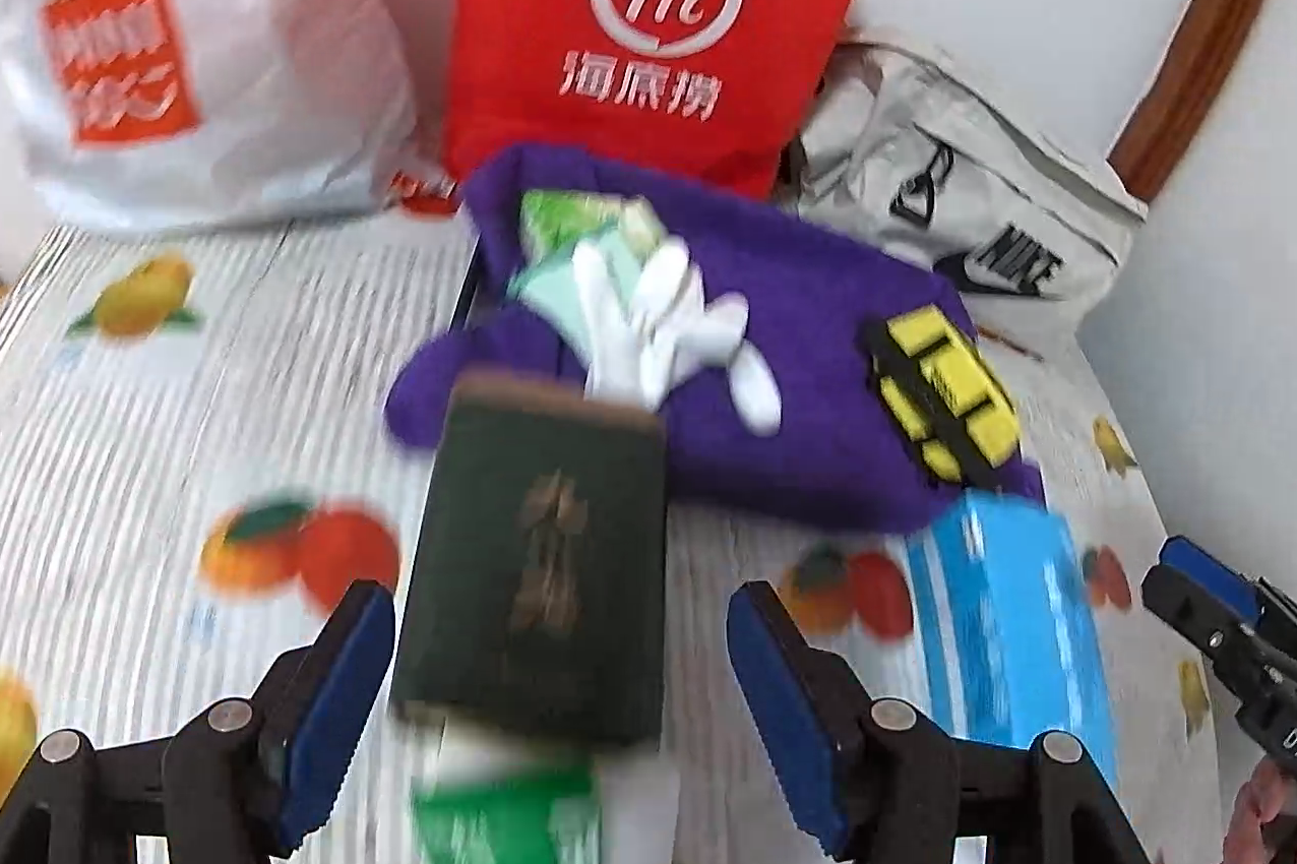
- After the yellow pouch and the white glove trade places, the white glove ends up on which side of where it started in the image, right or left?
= right
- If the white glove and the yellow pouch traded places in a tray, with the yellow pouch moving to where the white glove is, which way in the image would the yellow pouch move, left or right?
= left
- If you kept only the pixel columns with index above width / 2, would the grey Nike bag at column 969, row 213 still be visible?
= yes
